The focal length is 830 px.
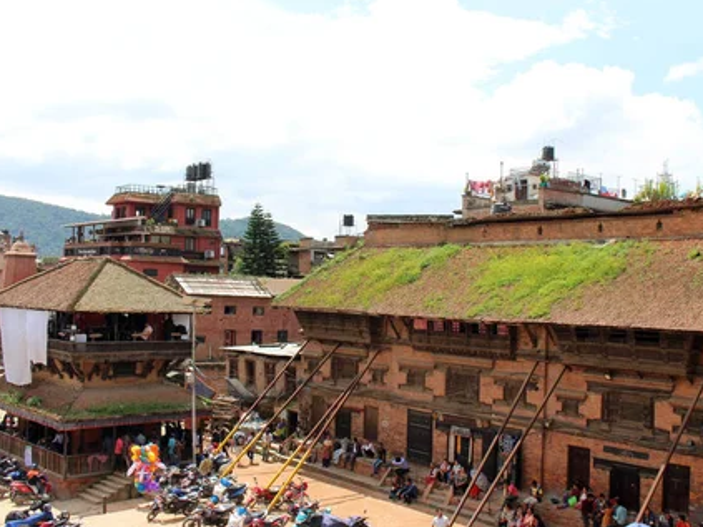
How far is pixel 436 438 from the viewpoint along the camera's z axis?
108ft

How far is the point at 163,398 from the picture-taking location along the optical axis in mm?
35936

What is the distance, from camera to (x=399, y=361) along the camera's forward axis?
3463cm

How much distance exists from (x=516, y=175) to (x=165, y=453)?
41.6 metres

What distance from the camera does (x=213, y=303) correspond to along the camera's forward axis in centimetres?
5638

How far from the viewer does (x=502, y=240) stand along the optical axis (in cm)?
3479

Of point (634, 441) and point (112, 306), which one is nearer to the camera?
point (634, 441)

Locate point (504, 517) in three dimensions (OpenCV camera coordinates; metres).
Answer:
(4.97, 8.26, 26.82)

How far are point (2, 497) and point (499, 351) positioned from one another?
2018 centimetres

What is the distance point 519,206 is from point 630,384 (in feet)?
102

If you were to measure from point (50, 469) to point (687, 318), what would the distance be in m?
25.1

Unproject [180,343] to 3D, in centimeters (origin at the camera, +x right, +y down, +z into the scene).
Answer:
(-749, 350, 3700)

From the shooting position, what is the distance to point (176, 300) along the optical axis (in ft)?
121

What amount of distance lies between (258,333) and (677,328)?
38281 millimetres

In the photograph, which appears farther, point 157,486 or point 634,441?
point 157,486

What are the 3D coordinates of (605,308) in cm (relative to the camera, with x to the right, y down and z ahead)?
(812, 143, 2619)

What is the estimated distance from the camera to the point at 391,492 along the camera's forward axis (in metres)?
30.8

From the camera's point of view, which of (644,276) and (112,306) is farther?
(112,306)

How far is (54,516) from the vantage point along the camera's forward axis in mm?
29846

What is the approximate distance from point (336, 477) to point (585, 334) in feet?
40.0

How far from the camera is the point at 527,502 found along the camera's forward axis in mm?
26687
